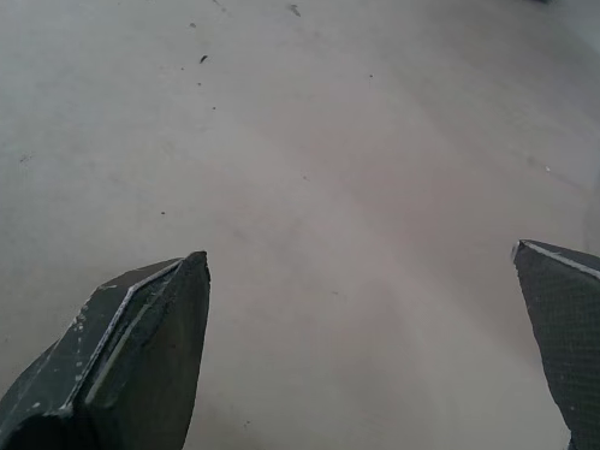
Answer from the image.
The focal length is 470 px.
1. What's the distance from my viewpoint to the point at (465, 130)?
Roughly 20.8 cm.
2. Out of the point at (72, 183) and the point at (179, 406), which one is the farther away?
The point at (72, 183).
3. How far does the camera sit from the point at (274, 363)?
Roughly 12.0 cm.
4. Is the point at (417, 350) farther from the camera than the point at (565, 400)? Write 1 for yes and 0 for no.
1
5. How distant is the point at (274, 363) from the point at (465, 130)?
Roughly 14.2 cm.
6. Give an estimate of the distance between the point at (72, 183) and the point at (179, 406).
Roughly 7.9 cm.
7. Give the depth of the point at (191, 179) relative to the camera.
Roughly 14.4 cm.
